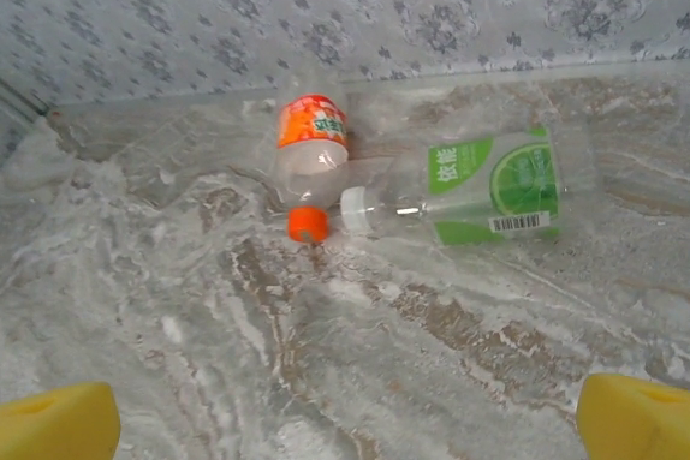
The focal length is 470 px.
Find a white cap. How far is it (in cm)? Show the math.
Pixel: (354, 197)
Endpoints: (350, 187), (358, 233)
Size in pixels = √((358 - 350)² + (233 - 187)²) = 47 px
Physical size ≈ 3.3 cm
Distance = focal length · physical size / size in pixels = 470 · 3.3 / 47 = 33.0 cm
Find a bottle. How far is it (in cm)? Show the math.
Pixel: (500, 186)
Endpoints: (342, 200), (596, 175)
Size in pixels = √((596 - 342)² + (200 - 175)²) = 255 px
Physical size ≈ 15.6 cm
Distance = focal length · physical size / size in pixels = 470 · 15.6 / 255 = 28.8 cm
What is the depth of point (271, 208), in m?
0.41
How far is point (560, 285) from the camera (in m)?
0.28
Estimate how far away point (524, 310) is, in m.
0.29
